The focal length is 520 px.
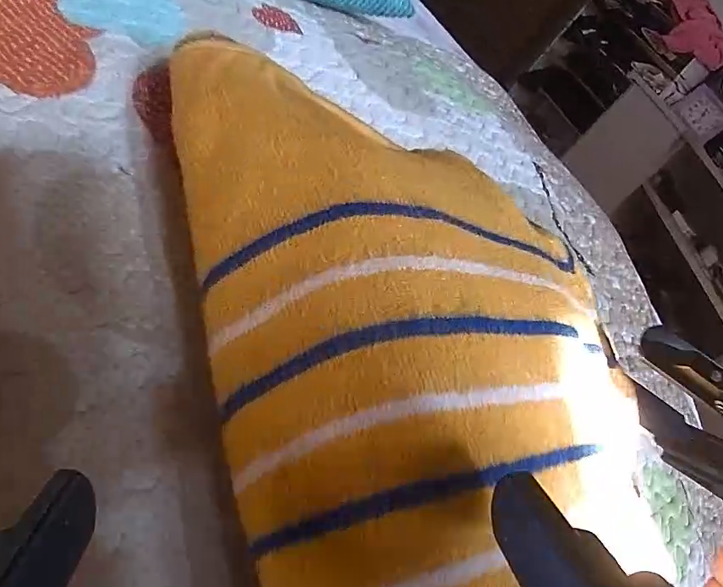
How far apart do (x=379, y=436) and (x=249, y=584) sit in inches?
2.47

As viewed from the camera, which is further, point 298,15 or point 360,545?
point 298,15

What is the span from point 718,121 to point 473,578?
2.087 m

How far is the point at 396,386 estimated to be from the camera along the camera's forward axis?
0.419ft

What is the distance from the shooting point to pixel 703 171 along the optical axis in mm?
1332

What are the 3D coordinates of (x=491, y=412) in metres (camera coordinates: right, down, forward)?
(0.035, 0.031, 0.133)

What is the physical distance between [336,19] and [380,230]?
14.34 inches

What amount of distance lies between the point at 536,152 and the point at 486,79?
17.3 centimetres

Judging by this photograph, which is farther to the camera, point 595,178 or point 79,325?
point 595,178

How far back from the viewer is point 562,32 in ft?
6.471

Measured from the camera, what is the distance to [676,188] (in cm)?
140.1

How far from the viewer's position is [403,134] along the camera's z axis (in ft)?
1.183

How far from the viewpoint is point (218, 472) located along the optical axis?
0.149 m

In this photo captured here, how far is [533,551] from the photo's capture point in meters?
0.089

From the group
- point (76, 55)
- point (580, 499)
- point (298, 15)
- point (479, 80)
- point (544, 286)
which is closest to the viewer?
point (580, 499)

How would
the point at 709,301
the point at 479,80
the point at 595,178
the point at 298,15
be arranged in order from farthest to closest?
the point at 595,178, the point at 709,301, the point at 479,80, the point at 298,15

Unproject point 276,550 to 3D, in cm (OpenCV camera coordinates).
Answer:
(-2.0, 6.5, 11.8)

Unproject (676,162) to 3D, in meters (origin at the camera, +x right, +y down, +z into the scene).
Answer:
(1.008, -0.423, 1.397)

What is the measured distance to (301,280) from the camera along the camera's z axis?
142 millimetres

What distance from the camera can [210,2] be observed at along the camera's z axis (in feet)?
1.050

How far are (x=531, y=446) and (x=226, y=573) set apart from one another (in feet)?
0.311

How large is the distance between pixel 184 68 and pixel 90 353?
0.121 meters

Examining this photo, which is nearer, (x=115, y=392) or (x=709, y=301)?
(x=115, y=392)
